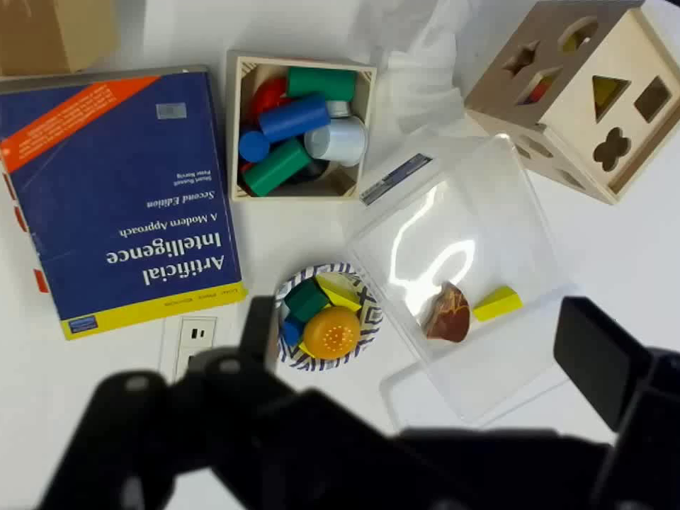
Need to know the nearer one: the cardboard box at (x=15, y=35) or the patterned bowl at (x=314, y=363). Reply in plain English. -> The cardboard box, by the look of it.
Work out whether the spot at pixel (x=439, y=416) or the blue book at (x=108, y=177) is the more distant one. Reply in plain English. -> It would be the spot at pixel (x=439, y=416).
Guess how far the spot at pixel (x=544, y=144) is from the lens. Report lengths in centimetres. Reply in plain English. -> 46.8 centimeters from the camera.
